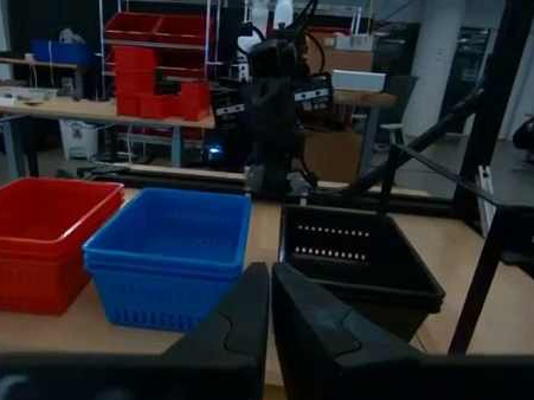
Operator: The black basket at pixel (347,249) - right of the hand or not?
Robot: yes
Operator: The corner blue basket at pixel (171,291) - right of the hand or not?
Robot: no
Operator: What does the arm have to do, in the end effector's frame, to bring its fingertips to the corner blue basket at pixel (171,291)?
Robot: left: 0.060 m, down: 0.087 m, forward: 0.140 m
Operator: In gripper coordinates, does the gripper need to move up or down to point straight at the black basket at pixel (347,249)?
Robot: down
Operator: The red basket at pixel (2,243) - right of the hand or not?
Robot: no
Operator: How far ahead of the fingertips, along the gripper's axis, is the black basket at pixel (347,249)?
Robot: about 0.270 m
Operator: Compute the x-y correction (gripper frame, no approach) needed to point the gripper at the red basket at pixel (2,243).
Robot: left: 0.178 m, down: 0.054 m
